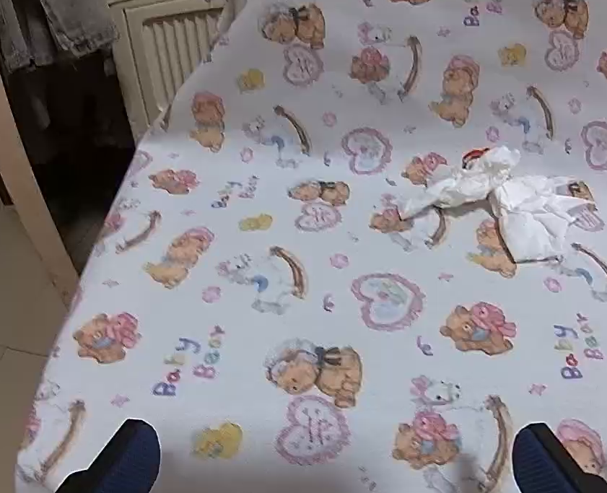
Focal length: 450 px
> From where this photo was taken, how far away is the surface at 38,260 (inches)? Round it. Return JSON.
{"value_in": 38}
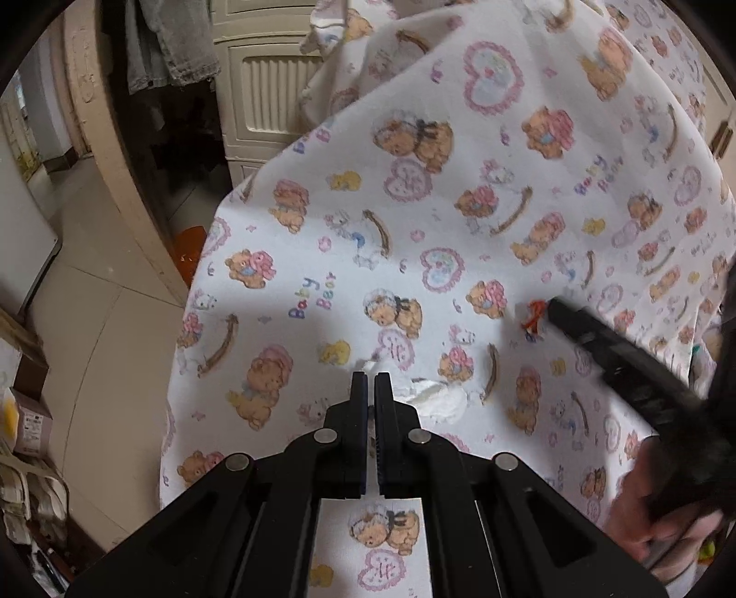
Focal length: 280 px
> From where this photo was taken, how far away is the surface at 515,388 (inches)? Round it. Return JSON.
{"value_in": 6}
